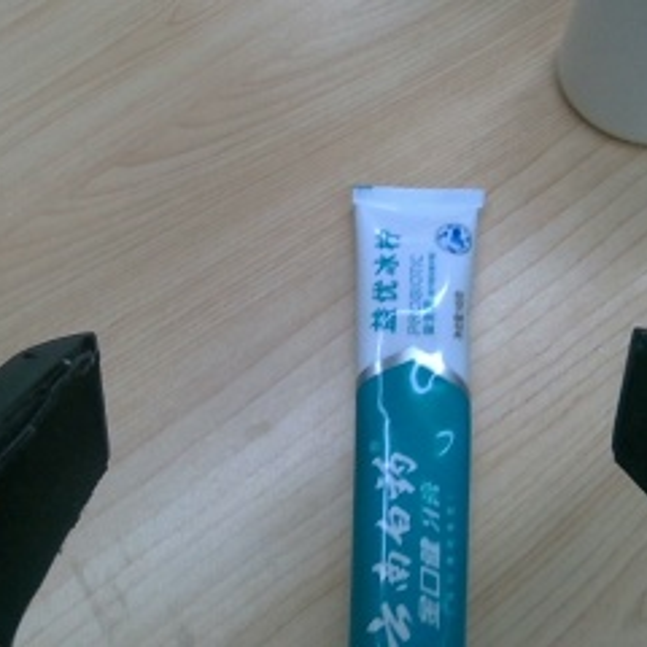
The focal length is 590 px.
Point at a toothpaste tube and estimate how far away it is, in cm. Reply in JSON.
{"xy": [416, 222], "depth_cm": 20.1}
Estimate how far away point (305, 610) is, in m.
0.178
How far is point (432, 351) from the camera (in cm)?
18.1
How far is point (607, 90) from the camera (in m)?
0.201
